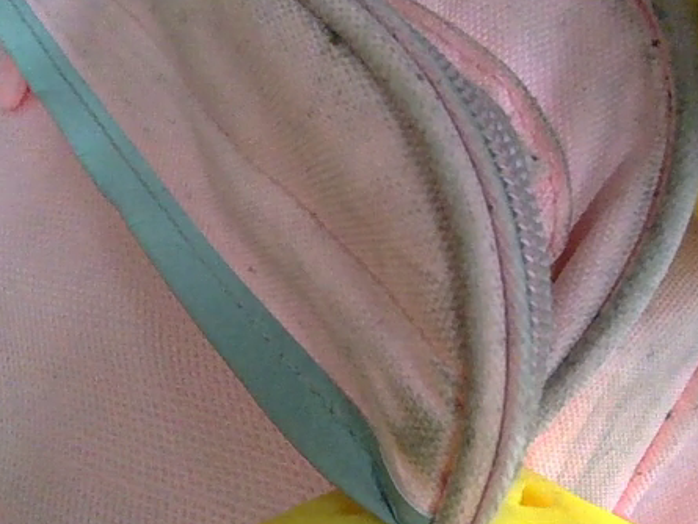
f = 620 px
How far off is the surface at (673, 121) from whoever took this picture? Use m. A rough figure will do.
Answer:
Around 0.08 metres.
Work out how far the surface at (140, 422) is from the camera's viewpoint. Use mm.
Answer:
Around 111 millimetres.
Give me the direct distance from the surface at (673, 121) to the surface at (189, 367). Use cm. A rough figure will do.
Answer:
Around 8 centimetres.
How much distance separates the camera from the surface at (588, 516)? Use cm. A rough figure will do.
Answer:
Around 7 centimetres.
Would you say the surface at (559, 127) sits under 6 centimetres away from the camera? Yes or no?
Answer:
No.
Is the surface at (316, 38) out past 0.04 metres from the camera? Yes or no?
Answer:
Yes.
